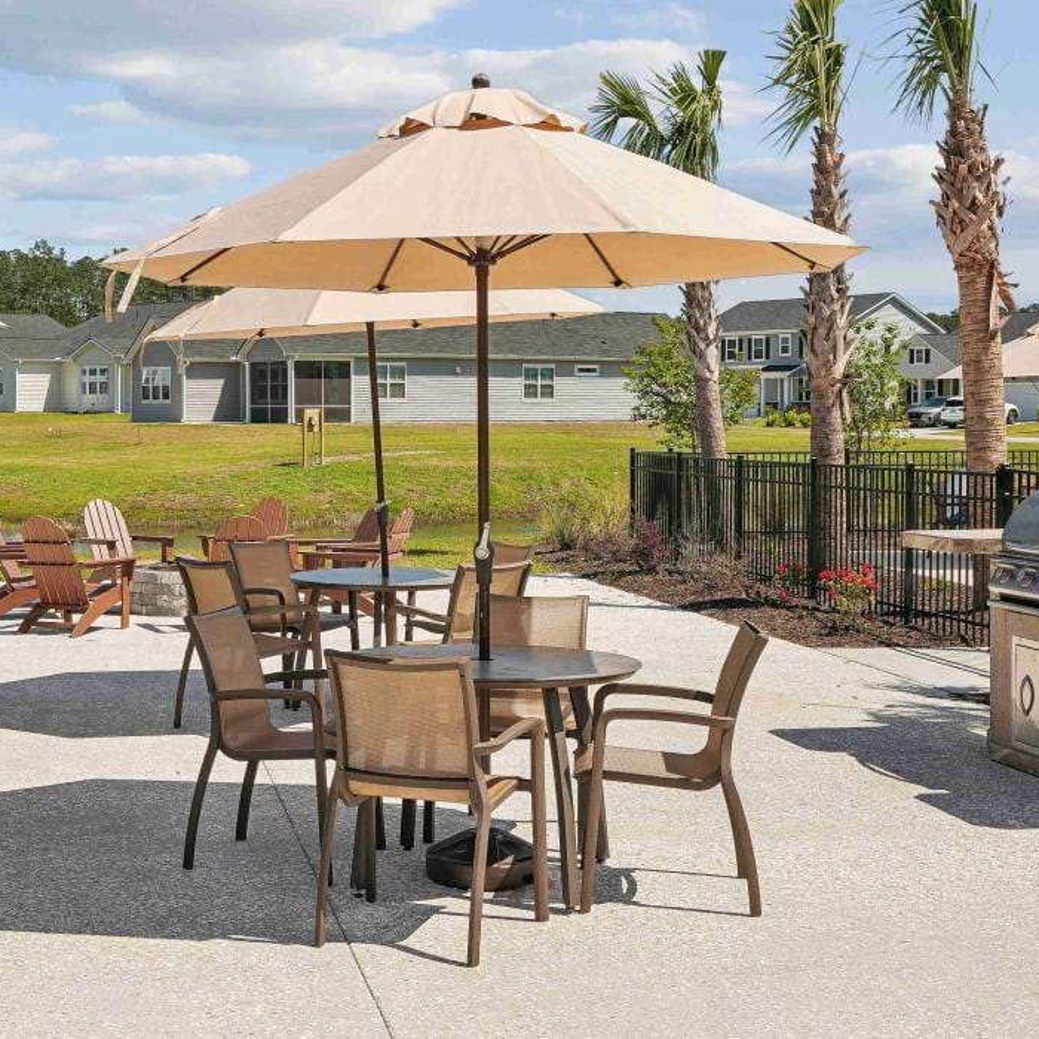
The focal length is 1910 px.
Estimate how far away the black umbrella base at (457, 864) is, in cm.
651.0
